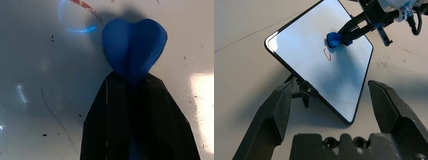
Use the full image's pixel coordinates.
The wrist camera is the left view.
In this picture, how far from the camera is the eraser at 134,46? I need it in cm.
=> 11.5 centimetres.
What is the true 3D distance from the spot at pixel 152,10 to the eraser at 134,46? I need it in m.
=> 0.029 metres.
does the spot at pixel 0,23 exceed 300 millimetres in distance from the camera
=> No.
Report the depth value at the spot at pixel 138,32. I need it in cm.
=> 11.5 centimetres.
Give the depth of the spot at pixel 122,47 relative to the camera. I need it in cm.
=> 11.7 centimetres.
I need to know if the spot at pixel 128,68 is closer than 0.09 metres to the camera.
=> No.
